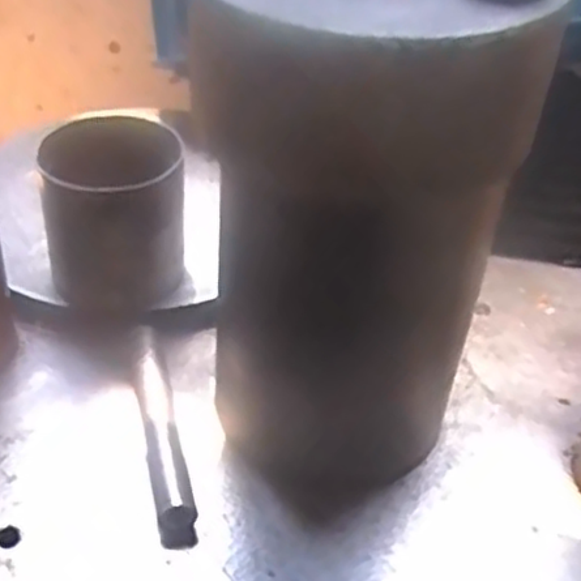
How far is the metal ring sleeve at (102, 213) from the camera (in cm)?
55.6
